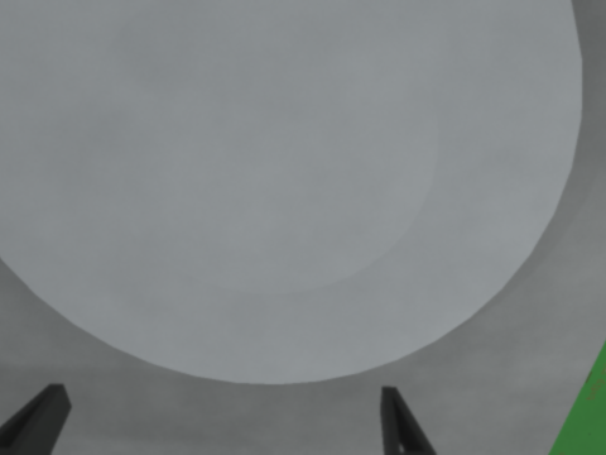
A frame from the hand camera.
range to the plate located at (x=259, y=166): 225 mm
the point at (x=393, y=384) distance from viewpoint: 304 mm
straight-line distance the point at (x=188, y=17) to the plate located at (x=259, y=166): 65 mm
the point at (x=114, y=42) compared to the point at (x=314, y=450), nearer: The point at (x=114, y=42)
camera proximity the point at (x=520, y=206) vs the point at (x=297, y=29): The point at (x=297, y=29)
